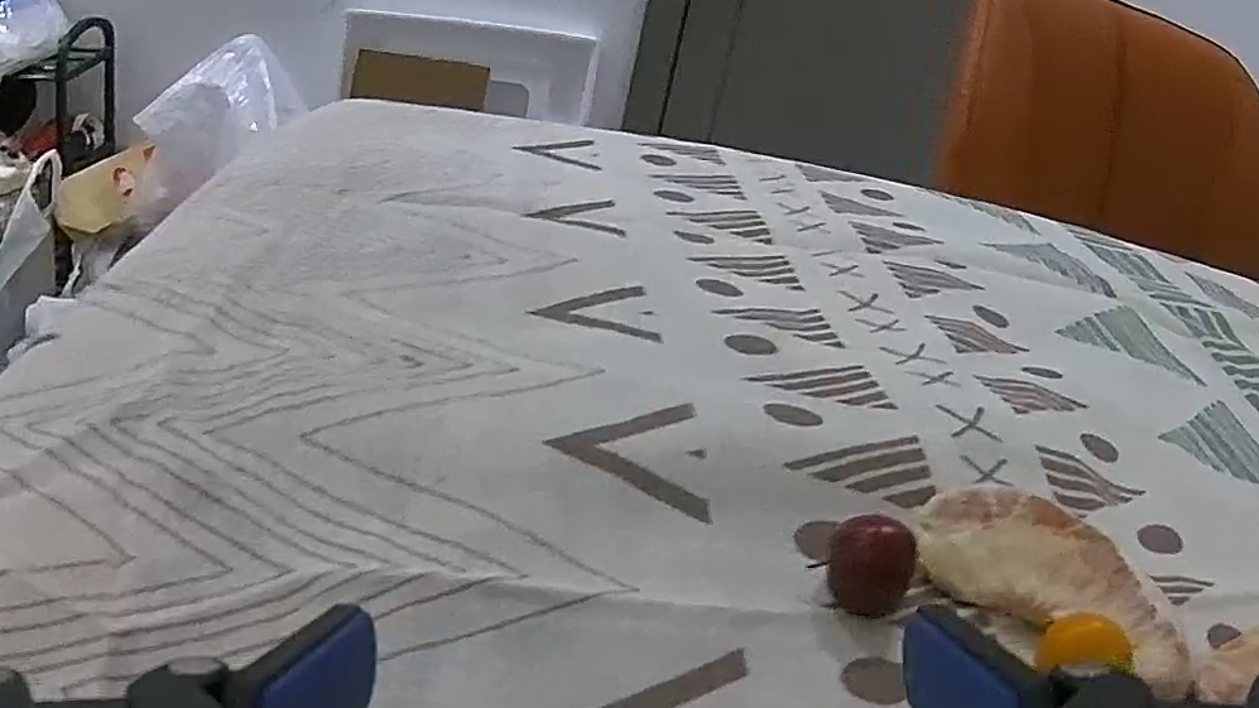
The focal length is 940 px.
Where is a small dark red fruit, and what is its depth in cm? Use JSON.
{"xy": [874, 557], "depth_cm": 21.6}
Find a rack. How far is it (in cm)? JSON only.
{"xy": [81, 56], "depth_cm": 142.4}
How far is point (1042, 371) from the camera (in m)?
0.353
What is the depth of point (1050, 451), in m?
0.294
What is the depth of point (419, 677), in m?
0.176
